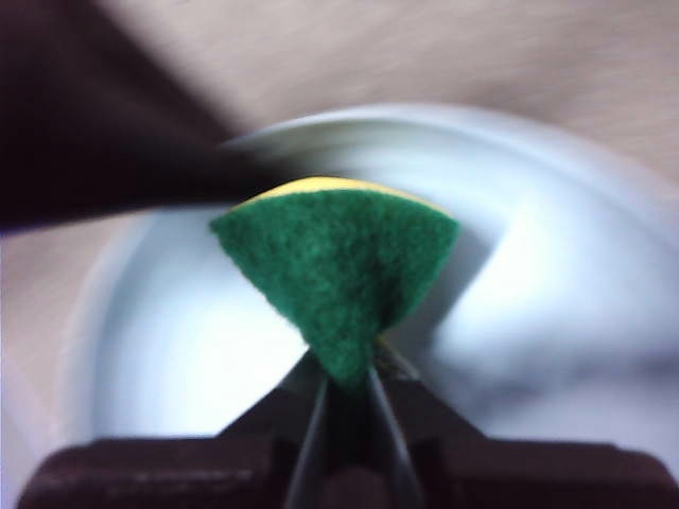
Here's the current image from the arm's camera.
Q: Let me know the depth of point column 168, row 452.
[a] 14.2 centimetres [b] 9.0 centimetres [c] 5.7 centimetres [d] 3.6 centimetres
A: [c] 5.7 centimetres
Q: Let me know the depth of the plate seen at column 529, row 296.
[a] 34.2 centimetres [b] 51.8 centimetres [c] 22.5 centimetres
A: [c] 22.5 centimetres
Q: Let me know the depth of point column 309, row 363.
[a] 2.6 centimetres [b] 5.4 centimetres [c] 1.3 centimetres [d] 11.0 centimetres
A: [d] 11.0 centimetres
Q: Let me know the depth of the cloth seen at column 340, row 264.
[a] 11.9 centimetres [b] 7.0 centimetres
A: [a] 11.9 centimetres
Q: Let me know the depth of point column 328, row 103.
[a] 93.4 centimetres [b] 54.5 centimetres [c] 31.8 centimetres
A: [c] 31.8 centimetres
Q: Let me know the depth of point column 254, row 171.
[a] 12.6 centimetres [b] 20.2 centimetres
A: [b] 20.2 centimetres
